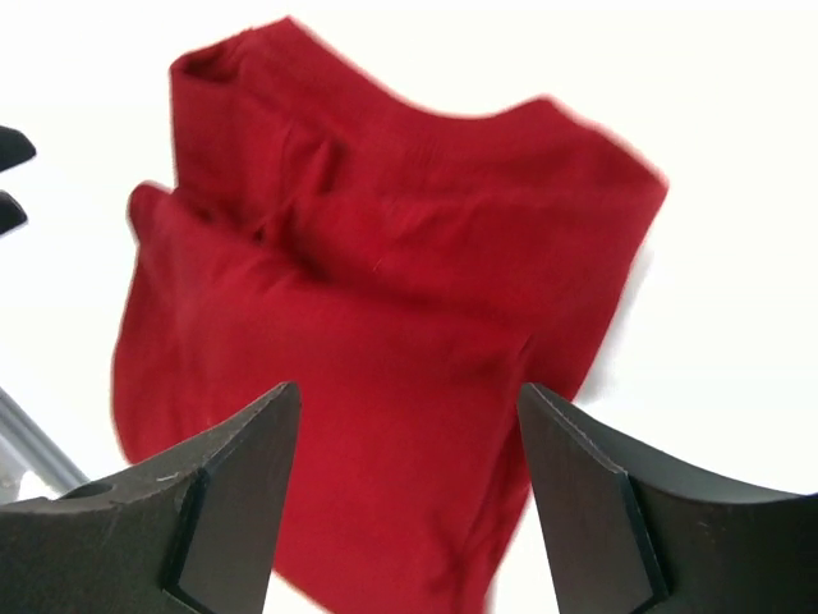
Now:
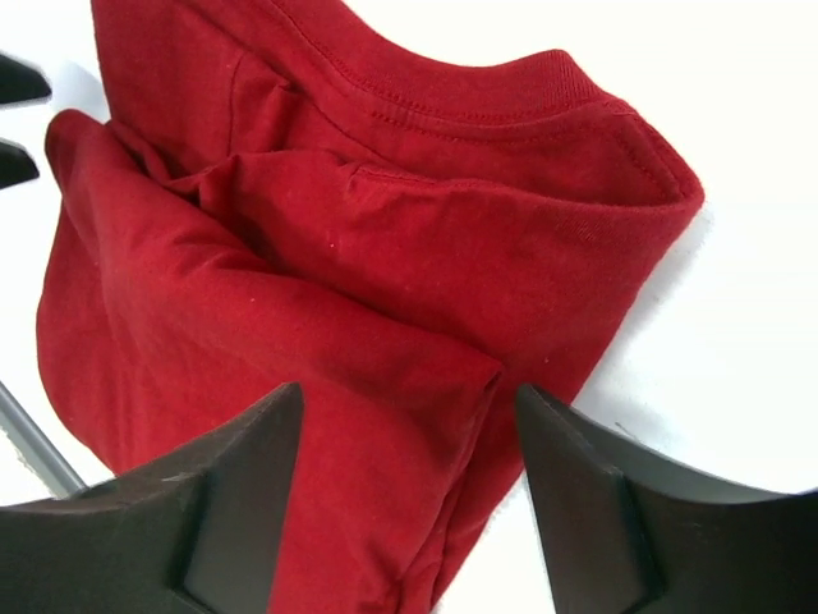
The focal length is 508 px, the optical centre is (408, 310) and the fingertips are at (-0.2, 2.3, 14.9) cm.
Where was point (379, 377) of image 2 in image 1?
[430, 366]
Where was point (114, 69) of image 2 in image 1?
[184, 147]
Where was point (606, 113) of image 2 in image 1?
[587, 137]
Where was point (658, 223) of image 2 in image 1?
[639, 206]
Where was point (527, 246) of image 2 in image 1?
[540, 236]
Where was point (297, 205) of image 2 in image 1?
[346, 232]
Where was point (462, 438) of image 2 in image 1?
[503, 404]
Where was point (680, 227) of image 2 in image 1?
[655, 209]
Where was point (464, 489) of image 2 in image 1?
[511, 454]
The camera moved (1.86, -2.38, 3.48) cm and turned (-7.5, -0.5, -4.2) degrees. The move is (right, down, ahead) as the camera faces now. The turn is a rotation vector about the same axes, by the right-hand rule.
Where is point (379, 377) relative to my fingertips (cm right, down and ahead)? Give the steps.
Match in image 1: (430, 366)
Lens distortion: small
Without the rotation = (430, 366) rotated by (7.5, 0.5, 4.2) degrees = (433, 301)
Disparity in y = 301 - 377 = -76 px
Pixels from centre = 301 - 310 = -9 px
Depth = (focal length * move down - pixels from centre * move ahead) / disparity = (508 * (-2.38) - (-9) * 3.48) / (-76) = (-1209.04 - (-31.32)) / (-76) = -1177.72 / (-76) = 15.5 cm
Right of the camera = (x - centre x) * depth / focal length = (379 - 408) * 15.5 / 508 = -0.9 cm
Down from the camera = (y - centre y) * depth / focal length = (377 - 310) * 15.5 / 508 = 2.0 cm
From the fingertips = (right, down, depth) - fingertips = (-0.9, 2.0, 15.5) - (-0.2, 2.3, 14.9) = (-0.7, -0.3, 0.6) cm
Between the fingers? maybe
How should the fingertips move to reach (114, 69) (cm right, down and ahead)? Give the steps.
Match in image 1: (184, 147)
Lens distortion: small
Without the rotation = (184, 147) rotated by (7.5, 0.5, 4.2) degrees = (193, 54)
Disparity in x = 193 - 114 = 79 px
Pixels from centre = 193 - 408 = -215 px
Depth = (focal length * move right - pixels from centre * move ahead) / disparity = (508 * 1.86 - (-215) * 3.48) / 79 = (944.88 - (-748.2)) / 79 = 1693.08 / 79 = 21.4 cm
Right of the camera = (x - centre x) * depth / focal length = (114 - 408) * 21.4 / 508 = -12.4 cm
Down from the camera = (y - centre y) * depth / focal length = (69 - 310) * 21.4 / 508 = -10.2 cm
From the fingertips = (right, down, depth) - fingertips = (-12.4, -10.2, 21.4) - (-0.2, 2.3, 14.9) = (-12.2, -12.5, 6.5) cm
Between the fingers? no
